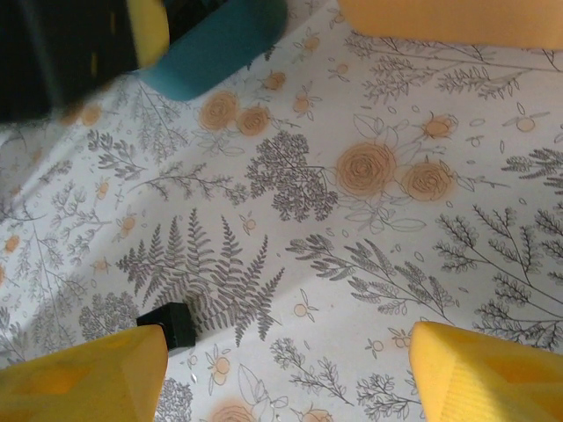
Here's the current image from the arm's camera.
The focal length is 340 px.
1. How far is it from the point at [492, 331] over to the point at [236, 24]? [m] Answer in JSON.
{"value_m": 0.265}
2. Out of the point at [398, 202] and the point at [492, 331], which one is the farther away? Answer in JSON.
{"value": "point at [398, 202]"}
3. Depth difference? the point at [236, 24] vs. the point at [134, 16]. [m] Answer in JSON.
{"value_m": 0.129}
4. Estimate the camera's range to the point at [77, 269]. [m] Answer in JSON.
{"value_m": 0.316}
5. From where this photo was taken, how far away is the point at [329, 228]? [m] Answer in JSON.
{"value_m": 0.233}
